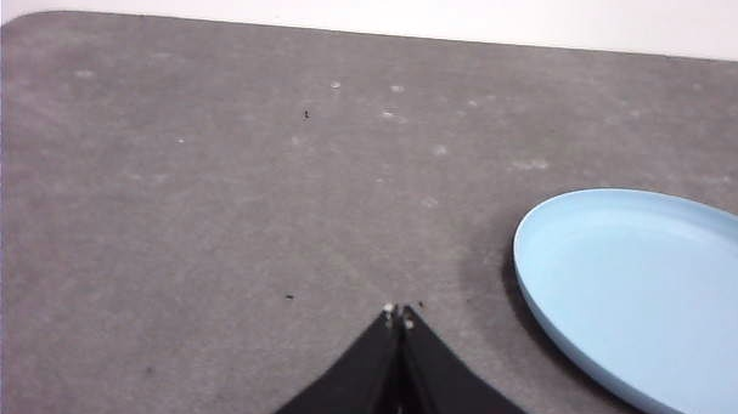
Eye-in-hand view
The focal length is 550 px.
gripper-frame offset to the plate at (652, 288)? Right: 15.6 cm; down: 9.1 cm; forward: 18.9 cm
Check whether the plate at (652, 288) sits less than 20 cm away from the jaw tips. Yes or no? No
